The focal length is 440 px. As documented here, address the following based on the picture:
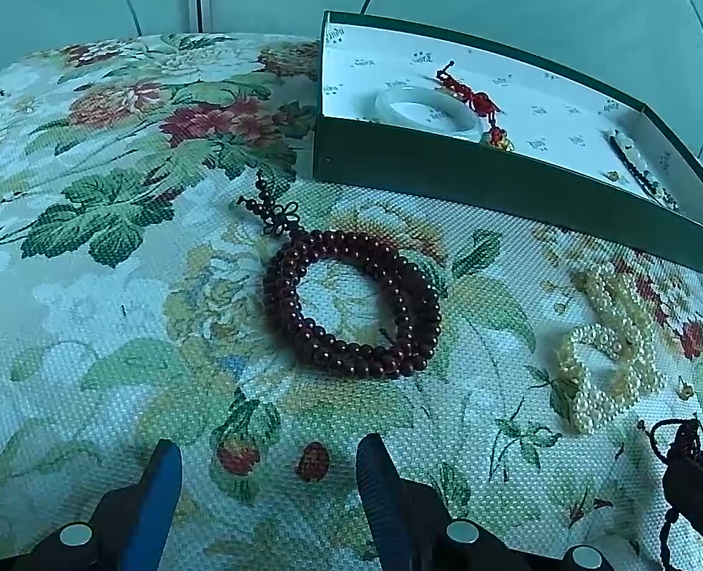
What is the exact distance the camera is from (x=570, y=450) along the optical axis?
5.55 inches

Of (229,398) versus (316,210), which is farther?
(316,210)

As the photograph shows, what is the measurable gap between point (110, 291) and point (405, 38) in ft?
1.048

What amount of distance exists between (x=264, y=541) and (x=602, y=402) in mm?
138

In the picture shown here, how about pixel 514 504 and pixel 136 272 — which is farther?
pixel 136 272

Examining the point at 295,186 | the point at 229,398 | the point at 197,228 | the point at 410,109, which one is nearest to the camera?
the point at 229,398

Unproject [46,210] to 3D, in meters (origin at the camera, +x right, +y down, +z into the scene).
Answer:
(-0.147, -0.042, 0.177)

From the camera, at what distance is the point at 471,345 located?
0.534ft

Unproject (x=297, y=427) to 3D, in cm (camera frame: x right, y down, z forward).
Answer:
(-1.6, 4.4, 13.1)

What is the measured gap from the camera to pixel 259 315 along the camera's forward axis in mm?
155

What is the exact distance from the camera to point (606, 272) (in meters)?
0.200

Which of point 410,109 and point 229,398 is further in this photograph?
point 410,109

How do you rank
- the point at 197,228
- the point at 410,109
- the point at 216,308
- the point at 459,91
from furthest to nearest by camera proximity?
the point at 459,91
the point at 410,109
the point at 197,228
the point at 216,308

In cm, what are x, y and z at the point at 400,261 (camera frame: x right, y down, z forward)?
(1.9, -0.9, 17.1)

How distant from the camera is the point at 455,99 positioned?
0.280 meters

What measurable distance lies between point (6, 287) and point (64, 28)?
15.74 inches

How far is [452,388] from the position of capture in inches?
5.88

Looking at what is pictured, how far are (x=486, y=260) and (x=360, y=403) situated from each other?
0.314ft

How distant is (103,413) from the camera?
12.0 centimetres

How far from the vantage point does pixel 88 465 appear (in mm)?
109

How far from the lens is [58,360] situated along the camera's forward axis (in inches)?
5.09

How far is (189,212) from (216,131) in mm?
73

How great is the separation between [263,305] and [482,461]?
0.312 ft
